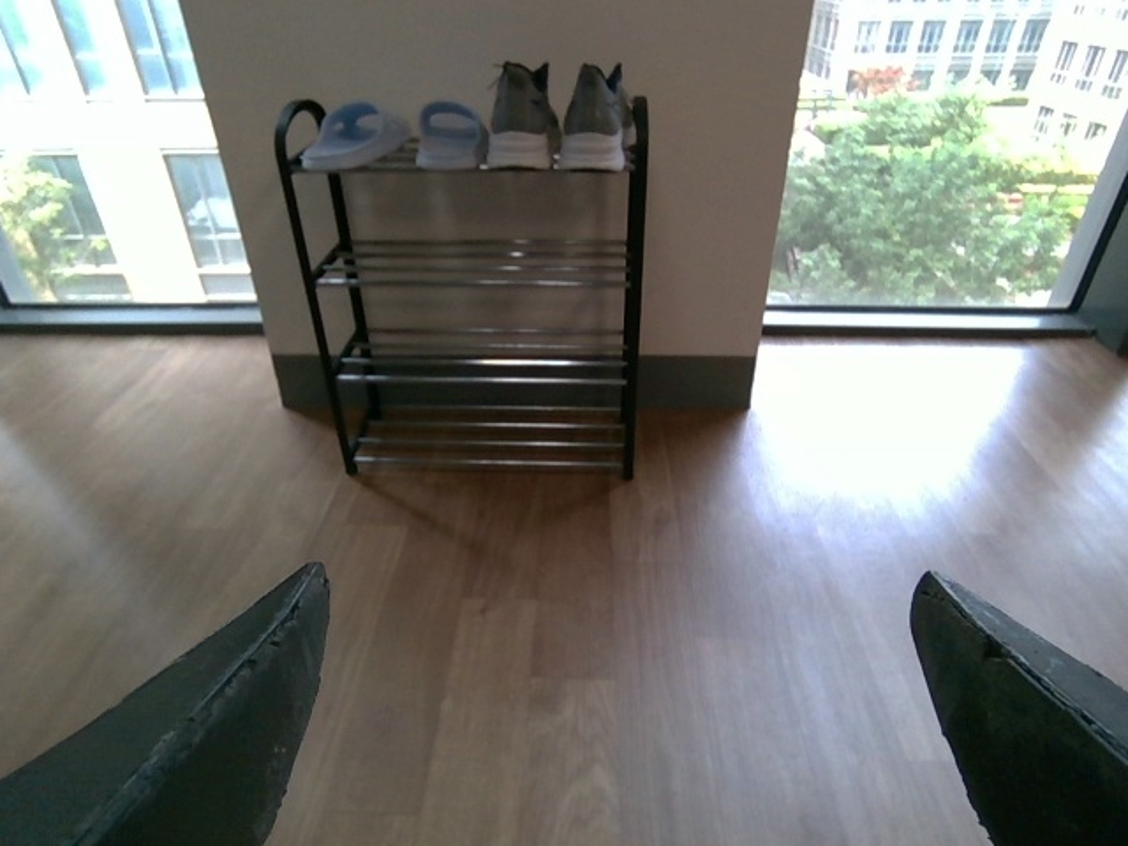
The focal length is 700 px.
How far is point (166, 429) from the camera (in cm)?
140.1
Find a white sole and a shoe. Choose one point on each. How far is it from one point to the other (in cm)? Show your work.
White sole: at (586, 150), depth ≈ 95.9 cm
Shoe: at (522, 122), depth ≈ 93.6 cm
Difference across the image ≈ 9.0 cm
Depth difference = 95.9 − 93.6 = 2.3 cm
Total distance = √(difference across the image² + depth difference²) = √(9.0² + 2.3²) = 9.3 cm
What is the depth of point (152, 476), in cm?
126.6
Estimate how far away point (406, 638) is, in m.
0.954
